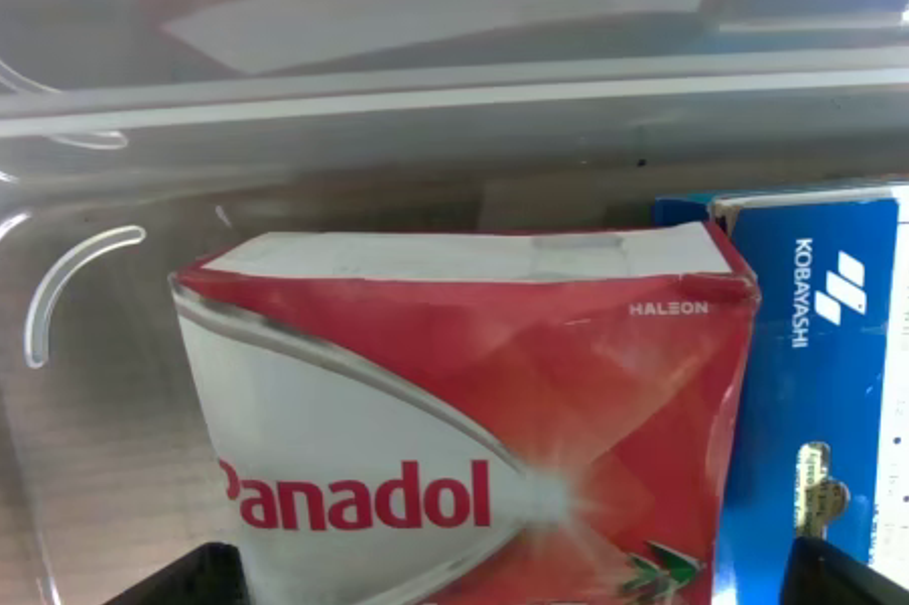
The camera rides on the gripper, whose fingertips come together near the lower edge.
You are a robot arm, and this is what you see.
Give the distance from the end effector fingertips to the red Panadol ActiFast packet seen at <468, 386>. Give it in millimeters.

The gap is 40 millimeters.

